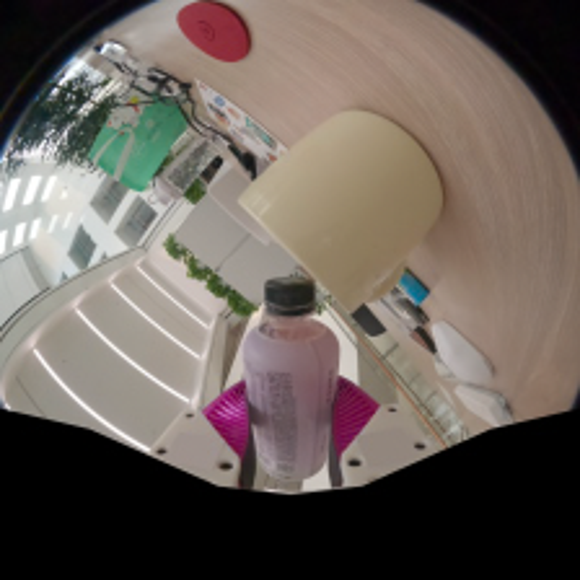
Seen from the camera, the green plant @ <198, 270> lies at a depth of 3019 mm.
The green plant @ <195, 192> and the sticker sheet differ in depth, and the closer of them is the sticker sheet.
